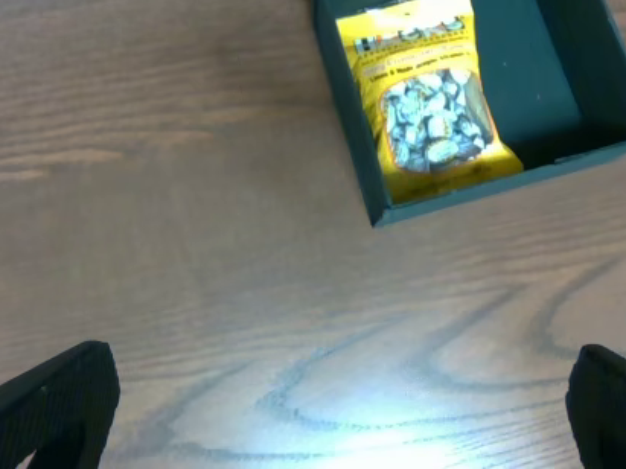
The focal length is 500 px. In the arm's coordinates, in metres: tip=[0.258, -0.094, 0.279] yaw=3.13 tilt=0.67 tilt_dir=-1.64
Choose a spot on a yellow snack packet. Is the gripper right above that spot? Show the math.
Yellow snack packet: pixel (407, 40)
Where the gripper would land: (321, 319)
Error right in the picture ~ 0.066 m
Error up in the picture ~ 0.219 m
Picture right, in the arm's axes = (cos(yaw), sin(yaw)) = (cos(3.13), sin(3.13)) = (-1.000, 0.012)
Picture up, in the arm's axes = (-sin(yaw), cos(yaw)) = (-0.012, -1.000)
Move = error right * picture right + error up * picture up = 0.066 * (-1.000, 0.012) + 0.219 * (-0.012, -1.000) = (-0.069, -0.218) m
Goal = tip + move = (0.258, -0.094) + (-0.069, -0.218) = (0.189, -0.312) m
Distance to move = sqrt((-0.069)**2 + (-0.218)**2) = 0.229 m
Lined up (within 0.02 m)? 0.229 >= 0.02, so no
